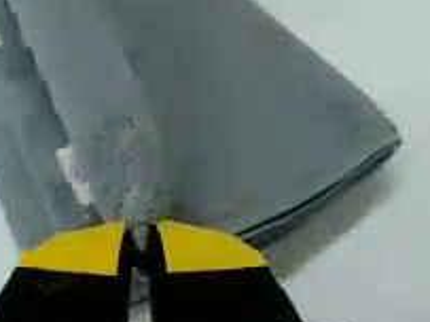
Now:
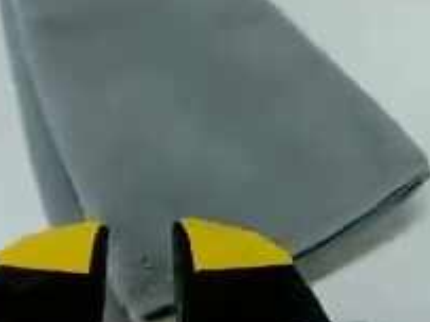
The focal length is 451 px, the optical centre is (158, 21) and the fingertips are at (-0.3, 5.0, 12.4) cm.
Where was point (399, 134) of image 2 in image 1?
[366, 104]
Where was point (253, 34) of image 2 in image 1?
[213, 13]
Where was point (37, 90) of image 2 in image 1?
out of view
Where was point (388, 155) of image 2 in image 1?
[357, 126]
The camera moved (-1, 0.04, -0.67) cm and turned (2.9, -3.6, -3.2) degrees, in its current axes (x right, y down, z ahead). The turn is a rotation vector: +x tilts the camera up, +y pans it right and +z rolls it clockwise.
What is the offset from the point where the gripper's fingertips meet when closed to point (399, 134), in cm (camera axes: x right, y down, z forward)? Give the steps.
In image 1: (366, 104)
Lens distortion: too large to triangulate
Depth ≈ 21.3 cm
Right of the camera ≈ 13.0 cm
Down from the camera ≈ 6.1 cm
From the fingertips = (right, down, depth) − fingertips = (13.0, 6.1, 21.3) − (-0.3, 5.0, 12.4) = (13.3, 1.1, 8.9) cm
Is that point where the fingertips would close? no
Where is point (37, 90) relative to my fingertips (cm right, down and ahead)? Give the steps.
In image 1: out of view, so can't triangulate
Depth ≈ 23.6 cm
Right of the camera ≈ -6.6 cm
Down from the camera ≈ 3.7 cm
From the fingertips = (right, down, depth) − fingertips = (-6.6, 3.7, 23.6) − (-0.3, 5.0, 12.4) = (-6.3, -1.3, 11.2) cm
Is that point where the fingertips would close? no
